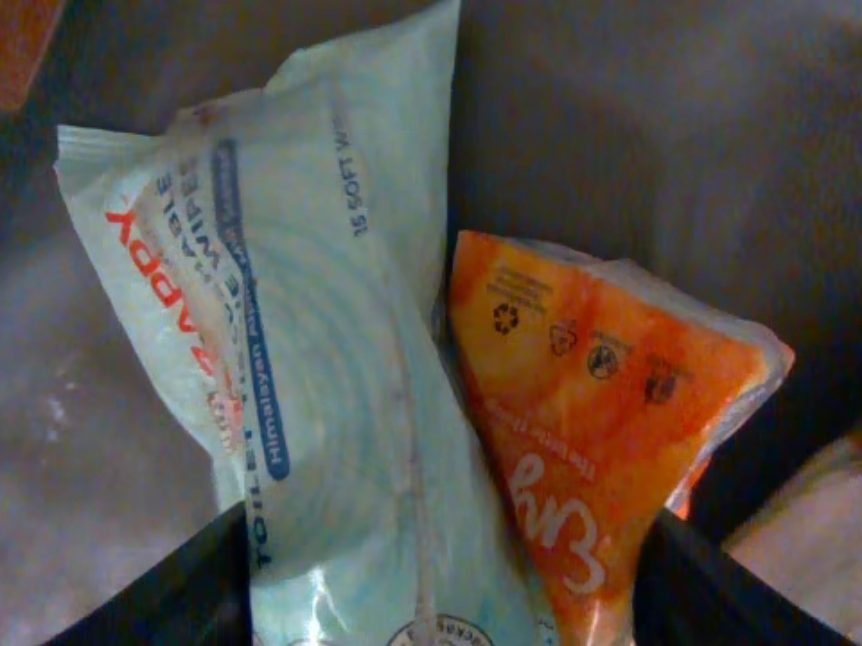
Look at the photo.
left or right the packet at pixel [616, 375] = right
